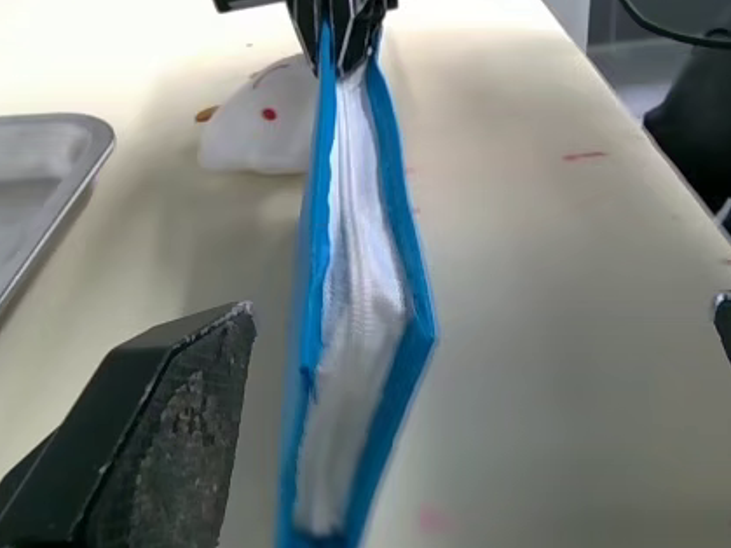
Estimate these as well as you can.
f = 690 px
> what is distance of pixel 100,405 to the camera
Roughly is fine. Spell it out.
Seven centimetres
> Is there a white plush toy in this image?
Yes
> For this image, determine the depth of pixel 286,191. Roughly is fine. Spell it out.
Thirty-two centimetres
